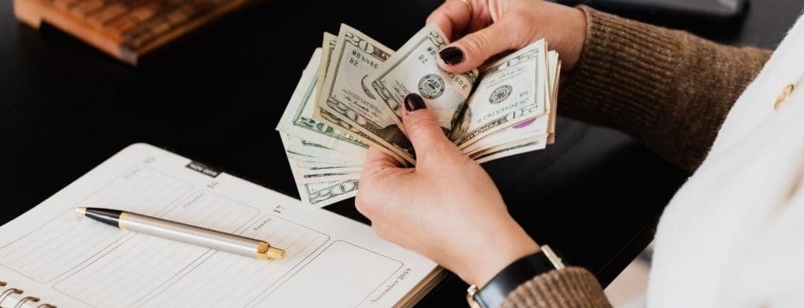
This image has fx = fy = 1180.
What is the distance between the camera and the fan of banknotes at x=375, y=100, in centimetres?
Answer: about 76 centimetres
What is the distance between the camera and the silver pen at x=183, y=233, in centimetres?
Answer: about 72 centimetres
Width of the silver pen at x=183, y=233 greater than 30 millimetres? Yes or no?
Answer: no
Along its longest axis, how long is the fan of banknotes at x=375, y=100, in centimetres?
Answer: about 18 centimetres
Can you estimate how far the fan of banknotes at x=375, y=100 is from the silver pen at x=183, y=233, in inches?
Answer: about 6 inches
